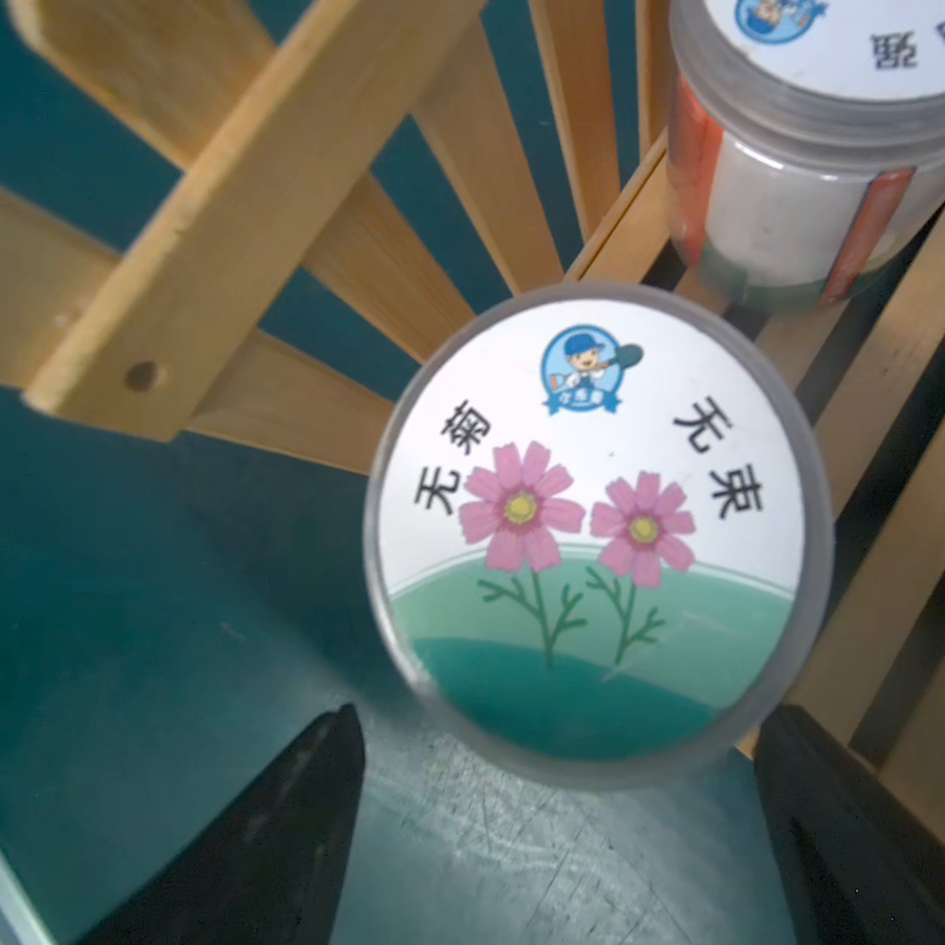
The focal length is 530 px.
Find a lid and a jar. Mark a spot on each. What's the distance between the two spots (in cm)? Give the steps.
Lid: at (600, 526), depth ≈ 9.1 cm
Jar: at (842, 106), depth ≈ 10.4 cm
Offset in the image plane ≈ 8.9 cm
Depth offset = 10.4 − 9.1 = 1.3 cm
Straight-line distance = √(offset in the image plane² + depth offset²) = √(8.9² + 1.3²) = 9.0 cm
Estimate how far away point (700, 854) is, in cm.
17.5
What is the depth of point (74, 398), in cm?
7.4
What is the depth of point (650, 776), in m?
0.085
